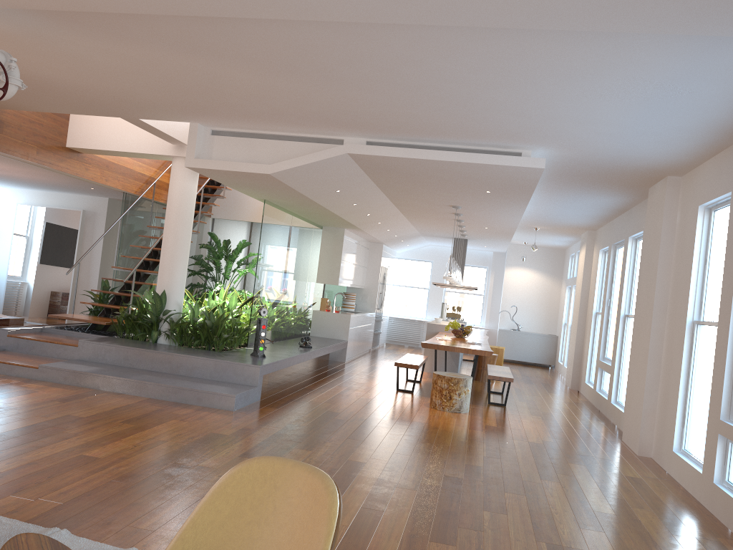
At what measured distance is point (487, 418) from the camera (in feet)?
23.3

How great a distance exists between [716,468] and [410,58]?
3.53 meters

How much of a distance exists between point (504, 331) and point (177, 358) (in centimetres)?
921

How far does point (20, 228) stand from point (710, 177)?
10.9 m

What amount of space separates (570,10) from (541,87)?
4.17 ft

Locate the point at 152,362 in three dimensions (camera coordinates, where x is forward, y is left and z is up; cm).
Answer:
(675, 227, -93)

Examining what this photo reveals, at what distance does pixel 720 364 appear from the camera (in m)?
4.61

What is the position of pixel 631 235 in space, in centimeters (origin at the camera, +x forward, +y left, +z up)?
(798, -333, 50)

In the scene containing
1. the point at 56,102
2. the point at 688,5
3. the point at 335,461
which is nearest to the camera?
the point at 688,5

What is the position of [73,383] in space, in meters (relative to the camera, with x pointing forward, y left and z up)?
(6.25, 2.89, -1.07)

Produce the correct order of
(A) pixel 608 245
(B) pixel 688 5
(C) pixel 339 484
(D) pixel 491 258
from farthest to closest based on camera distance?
(D) pixel 491 258, (A) pixel 608 245, (C) pixel 339 484, (B) pixel 688 5

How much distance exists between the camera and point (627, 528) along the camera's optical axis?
12.9 feet

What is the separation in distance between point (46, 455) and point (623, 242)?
292 inches

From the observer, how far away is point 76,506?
3.26 metres

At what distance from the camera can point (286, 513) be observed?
184cm

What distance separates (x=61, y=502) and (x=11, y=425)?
1640 millimetres

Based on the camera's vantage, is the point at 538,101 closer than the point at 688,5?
No

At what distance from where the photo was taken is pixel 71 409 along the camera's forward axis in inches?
208

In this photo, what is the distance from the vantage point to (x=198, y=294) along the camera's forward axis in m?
11.3

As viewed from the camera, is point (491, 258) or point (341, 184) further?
point (491, 258)

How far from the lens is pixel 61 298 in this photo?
11.1 m

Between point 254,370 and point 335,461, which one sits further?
point 254,370

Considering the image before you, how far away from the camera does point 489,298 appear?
603 inches
